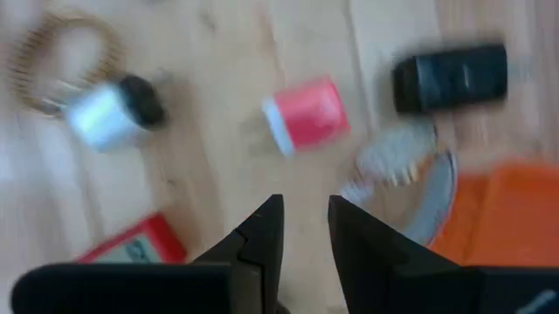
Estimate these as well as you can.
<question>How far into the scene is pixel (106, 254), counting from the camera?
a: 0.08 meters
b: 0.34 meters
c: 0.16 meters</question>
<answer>c</answer>
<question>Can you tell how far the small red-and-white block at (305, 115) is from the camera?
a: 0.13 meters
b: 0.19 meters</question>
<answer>a</answer>
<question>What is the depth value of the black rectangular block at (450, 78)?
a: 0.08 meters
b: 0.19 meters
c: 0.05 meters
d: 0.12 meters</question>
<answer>d</answer>
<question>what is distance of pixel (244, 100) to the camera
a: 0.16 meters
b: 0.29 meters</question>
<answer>a</answer>
